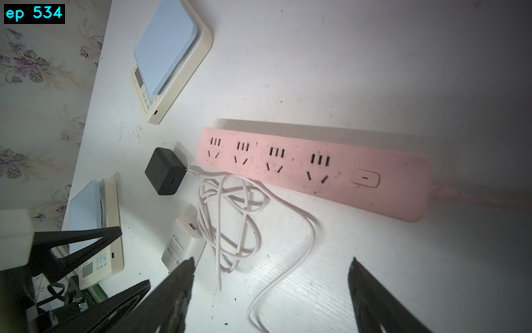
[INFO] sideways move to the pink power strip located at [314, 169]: Right by 4 centimetres.
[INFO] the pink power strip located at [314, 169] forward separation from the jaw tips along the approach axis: 8 centimetres.
